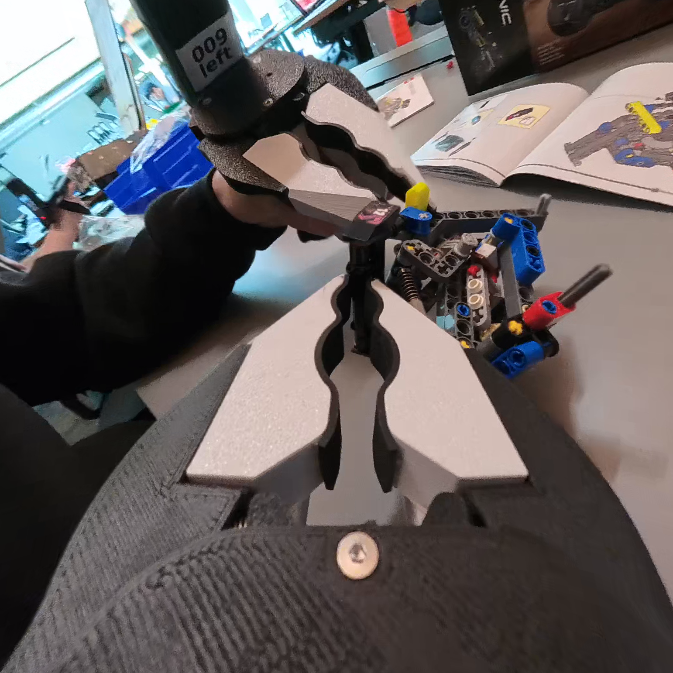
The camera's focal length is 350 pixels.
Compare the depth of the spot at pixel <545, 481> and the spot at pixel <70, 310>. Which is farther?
The spot at pixel <70, 310>
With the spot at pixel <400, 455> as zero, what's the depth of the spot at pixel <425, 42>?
49.8cm
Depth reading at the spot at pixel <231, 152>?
18.7cm
